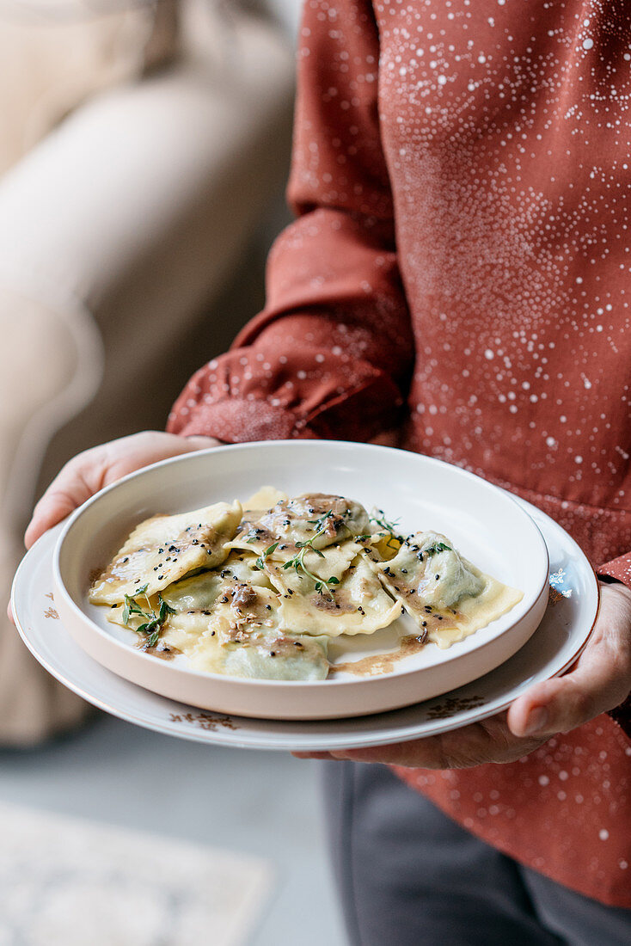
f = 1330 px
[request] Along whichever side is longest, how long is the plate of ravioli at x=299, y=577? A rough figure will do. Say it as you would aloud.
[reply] nine inches
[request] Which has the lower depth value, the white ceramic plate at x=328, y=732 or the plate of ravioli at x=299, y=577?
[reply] the white ceramic plate
